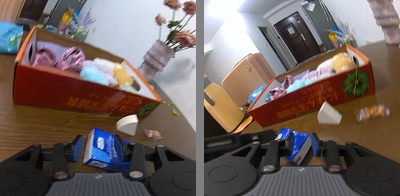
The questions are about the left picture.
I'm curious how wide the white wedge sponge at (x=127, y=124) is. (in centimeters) 4.1
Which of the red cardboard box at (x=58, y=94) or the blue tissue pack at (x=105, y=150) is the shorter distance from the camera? blue tissue pack
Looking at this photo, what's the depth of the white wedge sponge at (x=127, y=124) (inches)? 9.6
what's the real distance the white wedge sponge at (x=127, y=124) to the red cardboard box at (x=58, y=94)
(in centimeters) 14.0
